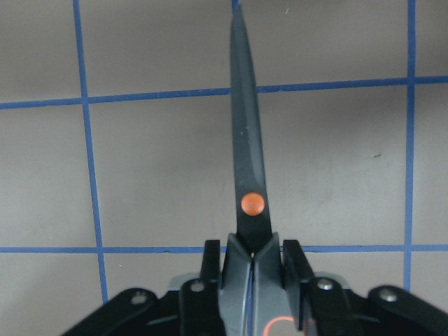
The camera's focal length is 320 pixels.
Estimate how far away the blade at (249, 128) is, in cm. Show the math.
Physical span ≈ 1.2 cm
Edge pixels: (232, 129), (260, 128)
Span in pixels = √((260 − 232)² + (129 − 128)²) = 28 px
Distance from the camera = focal length × physical span ÷ span in pixels = 320 × 1.2 ÷ 28 = 13.7 cm
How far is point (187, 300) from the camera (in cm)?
10.7
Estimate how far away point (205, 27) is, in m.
0.475
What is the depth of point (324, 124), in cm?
46.9
